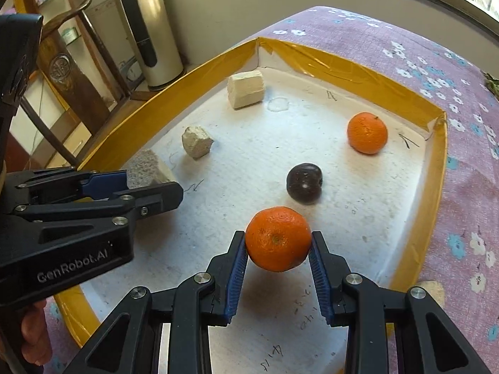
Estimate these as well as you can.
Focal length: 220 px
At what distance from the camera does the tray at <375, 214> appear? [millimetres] 148 mm.
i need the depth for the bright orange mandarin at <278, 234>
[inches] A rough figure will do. 4 in.
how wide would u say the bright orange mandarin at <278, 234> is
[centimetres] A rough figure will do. 3 cm.
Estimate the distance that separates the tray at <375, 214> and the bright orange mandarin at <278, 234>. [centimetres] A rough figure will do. 9 cm.
